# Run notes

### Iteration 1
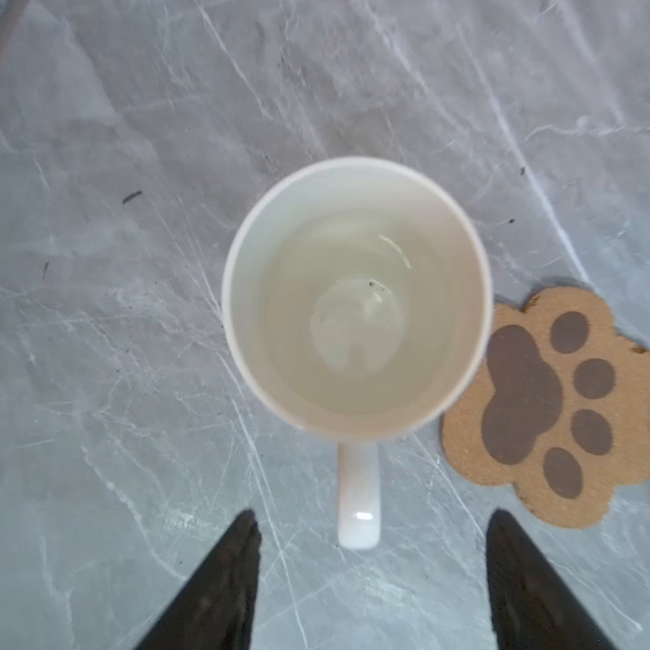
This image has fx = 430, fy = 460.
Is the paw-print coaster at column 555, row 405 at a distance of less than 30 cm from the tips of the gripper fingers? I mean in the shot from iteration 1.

yes


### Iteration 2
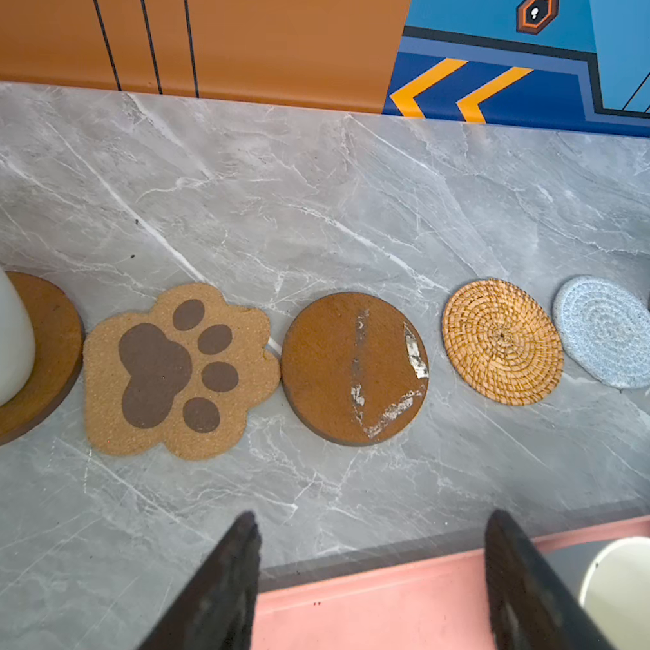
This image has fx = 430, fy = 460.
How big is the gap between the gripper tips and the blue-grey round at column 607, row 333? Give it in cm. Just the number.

36.3


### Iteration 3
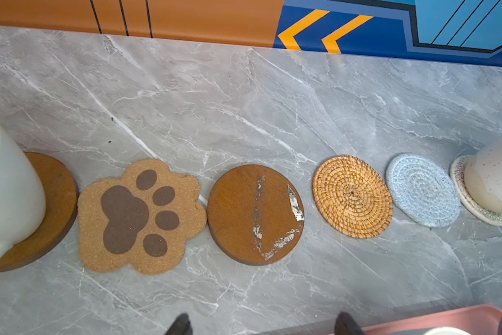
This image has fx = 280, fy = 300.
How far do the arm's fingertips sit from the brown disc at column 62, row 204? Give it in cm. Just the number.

26.1

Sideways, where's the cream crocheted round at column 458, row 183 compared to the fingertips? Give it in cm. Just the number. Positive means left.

-28.4

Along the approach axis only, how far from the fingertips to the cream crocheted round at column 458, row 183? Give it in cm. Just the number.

28.2

